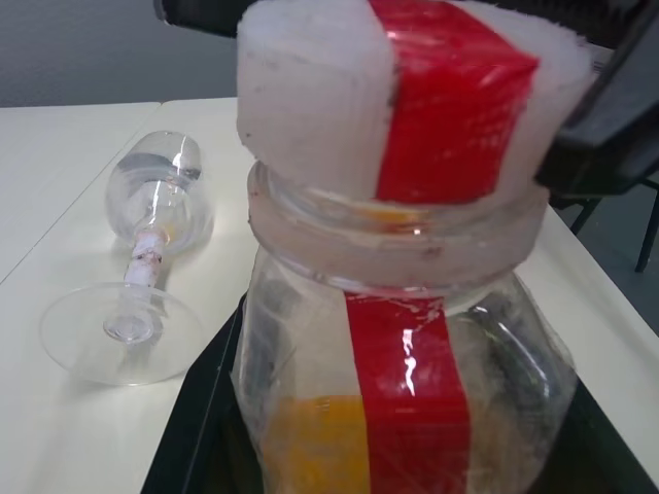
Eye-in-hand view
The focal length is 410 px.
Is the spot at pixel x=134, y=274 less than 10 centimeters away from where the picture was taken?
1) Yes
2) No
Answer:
2) No
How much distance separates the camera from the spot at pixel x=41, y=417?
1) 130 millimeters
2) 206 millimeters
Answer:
2) 206 millimeters
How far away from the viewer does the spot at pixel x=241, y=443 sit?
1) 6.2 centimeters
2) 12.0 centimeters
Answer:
1) 6.2 centimeters
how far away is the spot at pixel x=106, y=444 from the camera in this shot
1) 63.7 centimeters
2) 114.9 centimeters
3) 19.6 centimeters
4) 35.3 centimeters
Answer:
3) 19.6 centimeters
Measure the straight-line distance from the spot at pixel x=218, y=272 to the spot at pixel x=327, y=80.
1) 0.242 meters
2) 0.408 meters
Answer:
1) 0.242 meters
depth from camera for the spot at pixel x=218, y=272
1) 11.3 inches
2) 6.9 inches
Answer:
1) 11.3 inches
